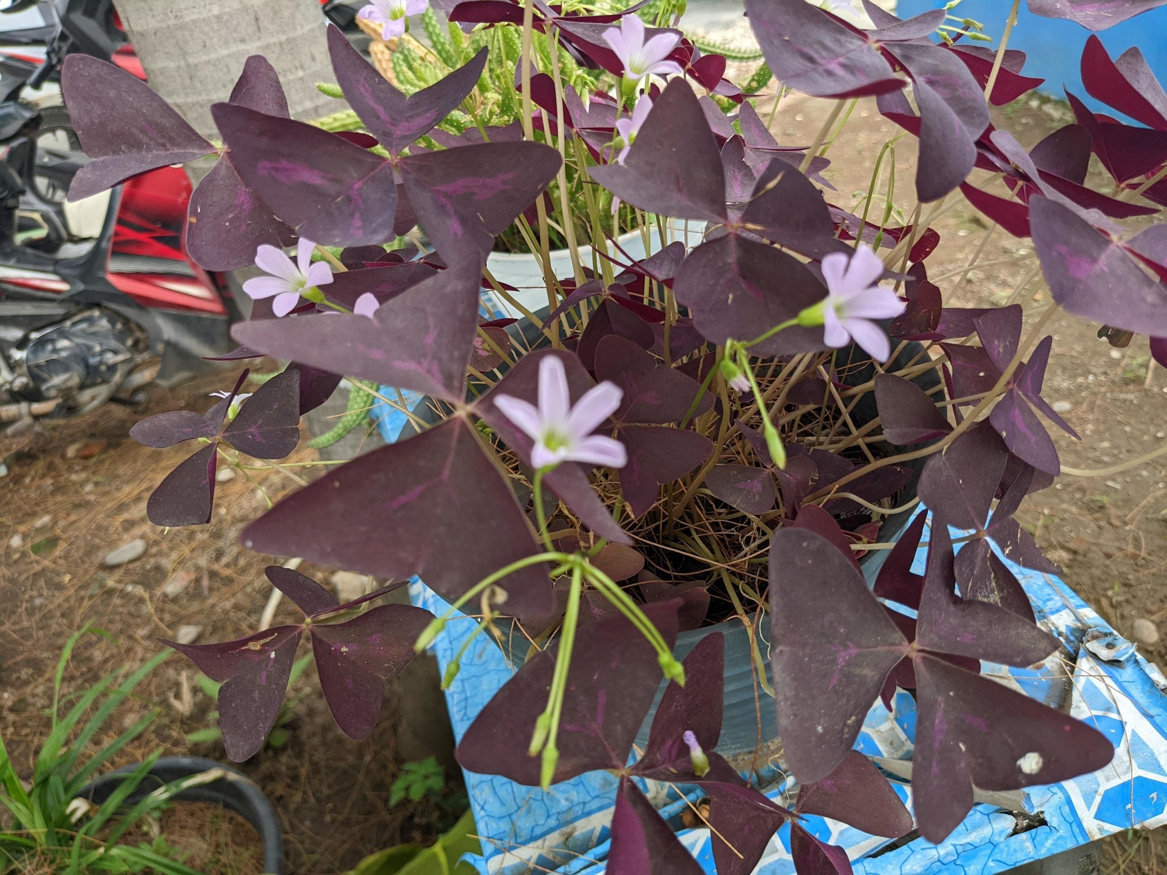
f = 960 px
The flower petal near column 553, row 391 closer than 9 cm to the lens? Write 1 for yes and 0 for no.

0

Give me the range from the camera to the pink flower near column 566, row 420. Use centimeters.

15.2 cm

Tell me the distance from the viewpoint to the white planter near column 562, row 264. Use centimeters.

53.0 cm

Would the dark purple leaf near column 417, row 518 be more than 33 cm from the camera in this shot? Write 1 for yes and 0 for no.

0

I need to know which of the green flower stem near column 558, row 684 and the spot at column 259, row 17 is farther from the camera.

the spot at column 259, row 17

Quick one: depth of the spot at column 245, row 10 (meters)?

0.535 m

